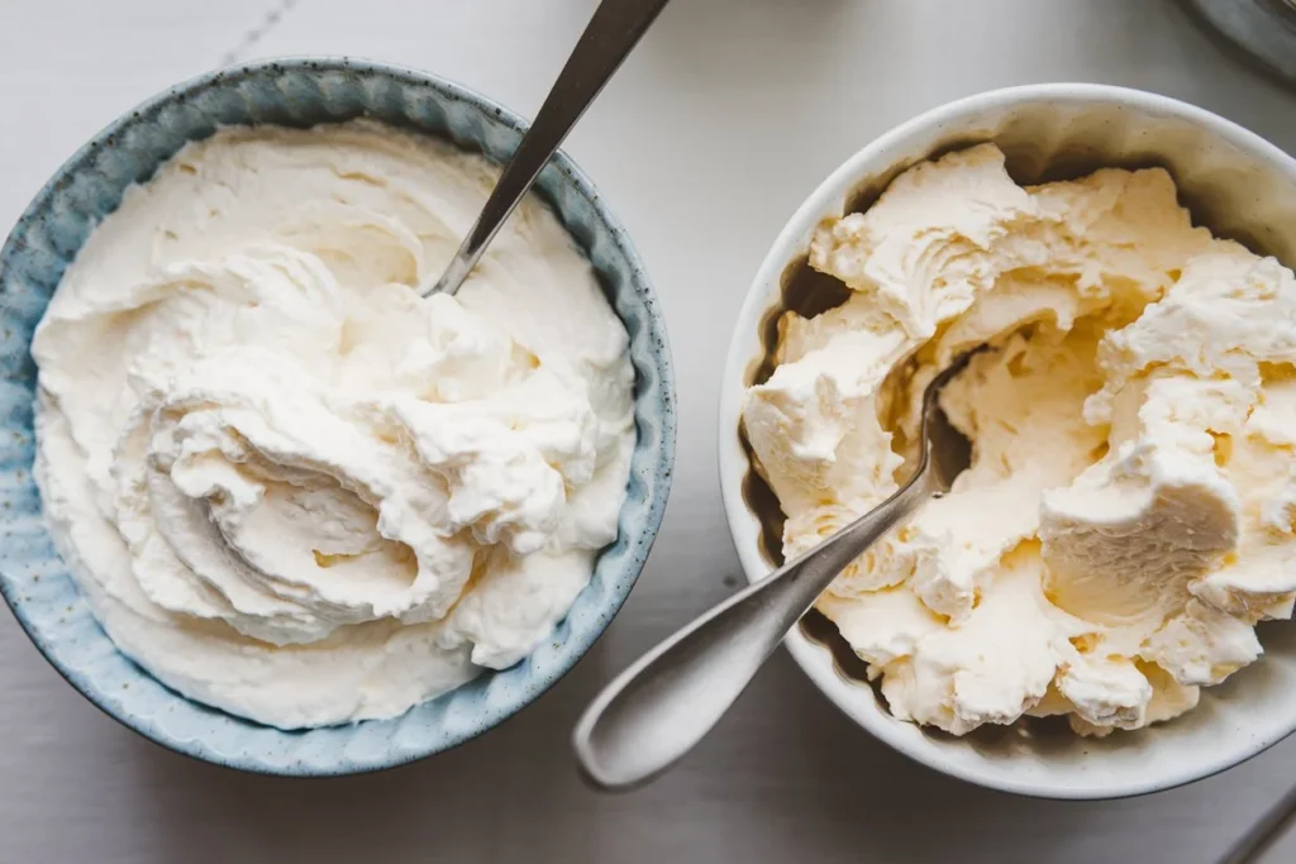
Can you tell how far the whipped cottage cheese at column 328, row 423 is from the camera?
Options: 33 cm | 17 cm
33 cm
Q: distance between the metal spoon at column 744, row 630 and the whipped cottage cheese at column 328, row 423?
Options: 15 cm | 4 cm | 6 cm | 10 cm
10 cm
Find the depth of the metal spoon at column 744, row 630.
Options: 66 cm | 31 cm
31 cm
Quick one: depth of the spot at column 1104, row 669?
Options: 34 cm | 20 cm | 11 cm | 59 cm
34 cm
